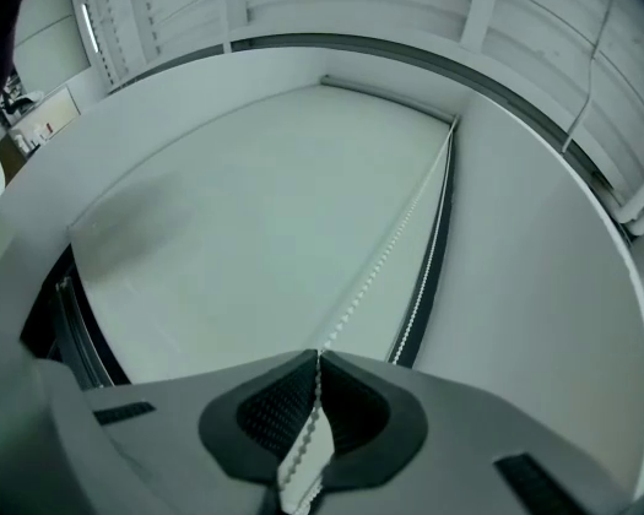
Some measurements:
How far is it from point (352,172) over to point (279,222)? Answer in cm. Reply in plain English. 20.5 cm
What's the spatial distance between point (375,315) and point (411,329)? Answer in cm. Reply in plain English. I get 5.7 cm.
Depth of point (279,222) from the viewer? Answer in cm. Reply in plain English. It's about 29.5 cm away.
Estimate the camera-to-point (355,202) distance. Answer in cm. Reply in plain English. Somewhere near 33.2 cm.
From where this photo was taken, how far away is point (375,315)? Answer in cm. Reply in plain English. Looks like 23.7 cm.
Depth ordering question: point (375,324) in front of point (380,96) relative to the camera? yes
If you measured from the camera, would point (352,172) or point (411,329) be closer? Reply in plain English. point (411,329)
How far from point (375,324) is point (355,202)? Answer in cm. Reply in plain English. Around 21.4 cm, point to point.
